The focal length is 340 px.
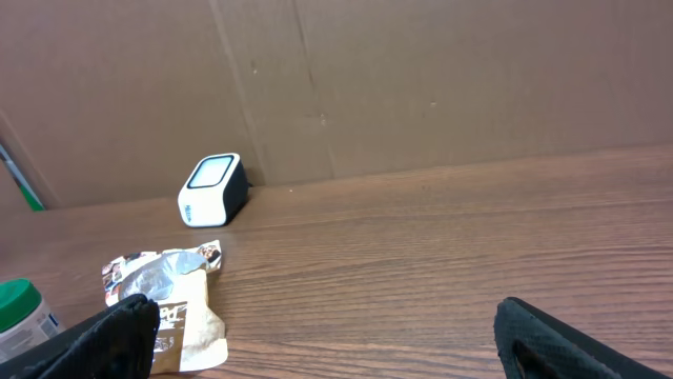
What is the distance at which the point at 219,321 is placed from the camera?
0.347 metres

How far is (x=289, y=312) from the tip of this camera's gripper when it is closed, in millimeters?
288

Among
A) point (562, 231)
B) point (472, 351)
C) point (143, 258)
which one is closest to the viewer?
point (472, 351)

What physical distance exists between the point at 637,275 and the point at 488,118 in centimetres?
31.3

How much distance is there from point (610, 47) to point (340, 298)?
51.0cm

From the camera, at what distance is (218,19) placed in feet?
1.895

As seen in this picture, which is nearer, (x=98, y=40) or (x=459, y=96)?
(x=459, y=96)

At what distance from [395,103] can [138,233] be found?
516mm

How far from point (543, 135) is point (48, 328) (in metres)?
0.713

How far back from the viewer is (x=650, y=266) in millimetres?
315

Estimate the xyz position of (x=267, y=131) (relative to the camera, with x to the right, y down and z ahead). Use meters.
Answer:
(-0.126, -0.108, 0.651)

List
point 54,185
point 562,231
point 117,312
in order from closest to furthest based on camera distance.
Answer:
point 117,312 → point 562,231 → point 54,185

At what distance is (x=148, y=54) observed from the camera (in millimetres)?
635

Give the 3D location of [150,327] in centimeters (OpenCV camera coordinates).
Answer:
(-4.7, 3.6, 8.8)

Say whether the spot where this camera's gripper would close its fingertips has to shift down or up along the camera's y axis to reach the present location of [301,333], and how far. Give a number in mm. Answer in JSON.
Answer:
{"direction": "down", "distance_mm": 107}

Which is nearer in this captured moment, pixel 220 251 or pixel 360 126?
pixel 220 251

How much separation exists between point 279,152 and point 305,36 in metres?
0.217

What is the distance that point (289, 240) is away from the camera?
1.613 feet

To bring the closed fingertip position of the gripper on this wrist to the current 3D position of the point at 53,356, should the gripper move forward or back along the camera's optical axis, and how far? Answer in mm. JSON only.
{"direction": "back", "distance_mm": 34}

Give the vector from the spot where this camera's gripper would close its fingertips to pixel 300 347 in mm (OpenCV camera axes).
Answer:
(-31, 114, 223)

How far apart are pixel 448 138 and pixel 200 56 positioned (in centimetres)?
46.5

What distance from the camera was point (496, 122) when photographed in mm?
555

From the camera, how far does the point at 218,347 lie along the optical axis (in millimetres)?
332

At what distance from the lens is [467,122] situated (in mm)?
565

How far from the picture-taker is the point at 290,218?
21.70 inches

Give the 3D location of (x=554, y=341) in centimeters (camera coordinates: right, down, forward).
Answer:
(4.9, 3.4, 7.4)

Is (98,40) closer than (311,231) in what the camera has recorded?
No
